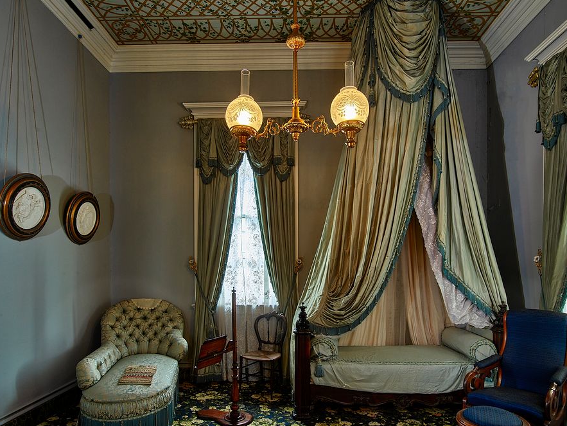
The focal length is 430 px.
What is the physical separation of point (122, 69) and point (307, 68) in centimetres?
220

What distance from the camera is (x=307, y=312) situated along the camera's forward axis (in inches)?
159

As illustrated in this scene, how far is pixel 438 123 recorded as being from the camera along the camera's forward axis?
13.2ft

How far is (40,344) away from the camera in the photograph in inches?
147

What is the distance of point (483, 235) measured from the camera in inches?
155

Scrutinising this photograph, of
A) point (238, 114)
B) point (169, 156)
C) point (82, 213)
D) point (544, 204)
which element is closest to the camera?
point (238, 114)

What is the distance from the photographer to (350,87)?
2.72 metres

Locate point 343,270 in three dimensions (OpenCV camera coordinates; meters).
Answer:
(0.57, 0.54, 4.08)

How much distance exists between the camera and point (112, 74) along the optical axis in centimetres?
523

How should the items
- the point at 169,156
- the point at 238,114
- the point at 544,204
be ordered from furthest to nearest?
1. the point at 169,156
2. the point at 544,204
3. the point at 238,114

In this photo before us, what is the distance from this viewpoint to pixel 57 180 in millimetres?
4023

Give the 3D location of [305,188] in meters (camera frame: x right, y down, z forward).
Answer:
(0.25, -0.28, 4.95)

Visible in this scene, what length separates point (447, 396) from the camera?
3786 millimetres

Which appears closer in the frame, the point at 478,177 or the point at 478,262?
the point at 478,262

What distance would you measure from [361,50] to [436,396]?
333cm

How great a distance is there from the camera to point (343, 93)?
2.71 m

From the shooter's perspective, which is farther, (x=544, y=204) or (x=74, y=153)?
(x=74, y=153)

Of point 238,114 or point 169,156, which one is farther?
point 169,156

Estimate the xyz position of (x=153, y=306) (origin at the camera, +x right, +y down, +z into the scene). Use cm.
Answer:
(-141, 102, 470)

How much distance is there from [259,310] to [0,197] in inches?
107

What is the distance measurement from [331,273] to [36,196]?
261 cm

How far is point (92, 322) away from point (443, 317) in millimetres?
3687

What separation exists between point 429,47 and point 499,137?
4.18ft
